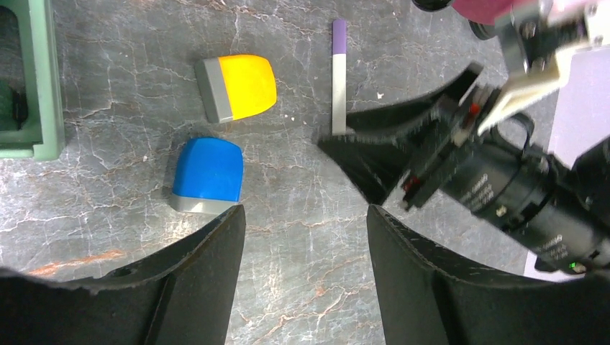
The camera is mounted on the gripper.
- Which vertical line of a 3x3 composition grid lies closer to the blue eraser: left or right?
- left
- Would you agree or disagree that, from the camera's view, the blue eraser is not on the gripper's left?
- disagree
